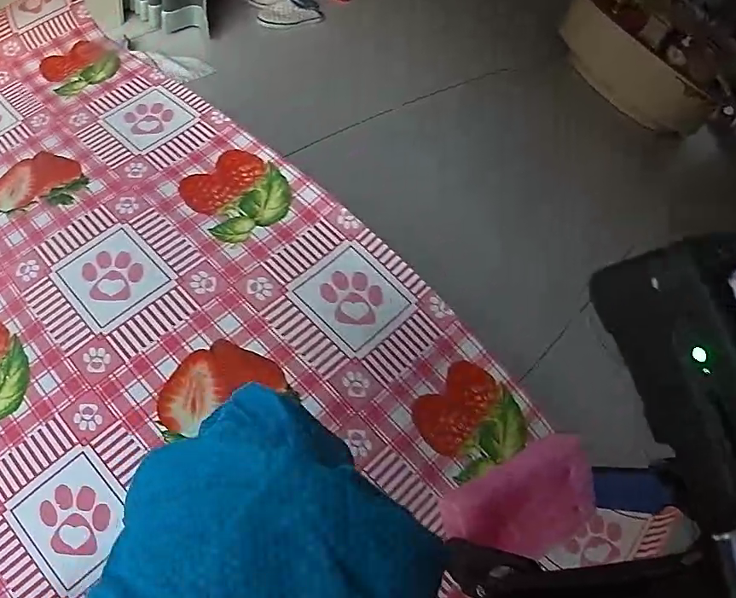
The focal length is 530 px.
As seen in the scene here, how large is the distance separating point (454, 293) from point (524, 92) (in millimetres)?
1027

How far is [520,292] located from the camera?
48.50 inches

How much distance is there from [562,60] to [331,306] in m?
2.19

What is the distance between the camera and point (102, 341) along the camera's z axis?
1.053 ft

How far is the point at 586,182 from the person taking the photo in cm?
156.9

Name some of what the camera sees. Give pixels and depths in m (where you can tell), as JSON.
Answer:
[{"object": "strawberry tablecloth", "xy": [62, 233], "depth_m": 0.357}, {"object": "bunched blue cloth", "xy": [258, 583]}]

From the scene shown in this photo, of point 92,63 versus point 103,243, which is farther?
point 92,63

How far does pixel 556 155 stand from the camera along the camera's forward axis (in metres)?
1.59

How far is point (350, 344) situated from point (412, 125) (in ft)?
3.97

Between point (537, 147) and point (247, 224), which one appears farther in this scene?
point (537, 147)

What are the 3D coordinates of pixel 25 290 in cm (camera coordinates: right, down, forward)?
(-24.6, -1.6, 32.4)

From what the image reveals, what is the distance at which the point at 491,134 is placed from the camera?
1.54 meters

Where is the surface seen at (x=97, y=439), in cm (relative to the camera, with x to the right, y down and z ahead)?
(-16.7, 8.5, 28.6)

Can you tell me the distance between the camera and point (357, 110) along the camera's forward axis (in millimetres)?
1427

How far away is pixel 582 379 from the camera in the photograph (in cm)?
115.2

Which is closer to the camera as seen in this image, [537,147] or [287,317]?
[287,317]

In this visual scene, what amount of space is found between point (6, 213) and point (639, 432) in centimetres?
127.8

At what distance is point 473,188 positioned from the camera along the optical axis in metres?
1.37
